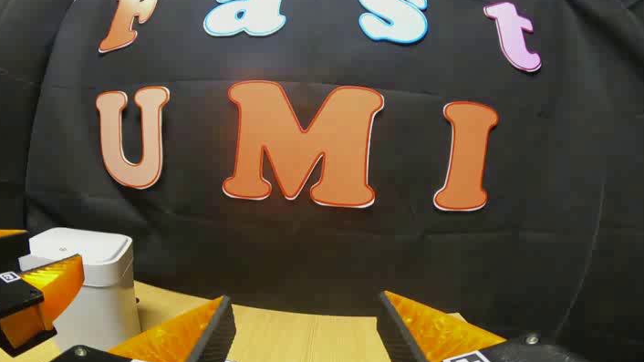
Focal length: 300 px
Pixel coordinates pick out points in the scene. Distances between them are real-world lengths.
range the spot at (119, 315) to the spot at (347, 259): 19.8 inches.
measured depth of the spot at (364, 15): 23.9 inches.
the spot at (347, 259) depth: 26.1 inches.
viewer distance to the spot at (328, 8): 24.0 inches.
depth to the spot at (341, 101): 24.0 inches.
